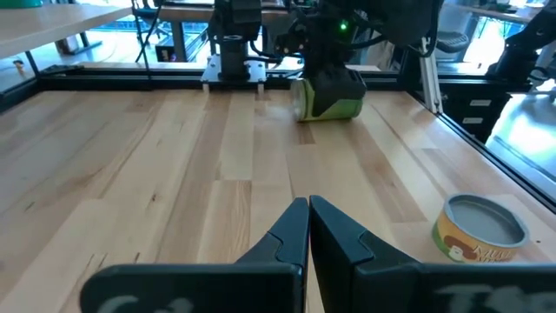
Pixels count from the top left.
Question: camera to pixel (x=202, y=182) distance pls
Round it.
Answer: I'd say 13 inches.

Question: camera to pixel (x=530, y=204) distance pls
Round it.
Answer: I'd say 12 inches.

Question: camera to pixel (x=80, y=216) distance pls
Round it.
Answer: I'd say 11 inches.

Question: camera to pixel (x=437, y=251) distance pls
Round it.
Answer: I'd say 10 inches.

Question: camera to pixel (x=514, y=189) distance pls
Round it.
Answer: I'd say 13 inches.

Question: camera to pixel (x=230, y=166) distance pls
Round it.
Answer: I'd say 14 inches.

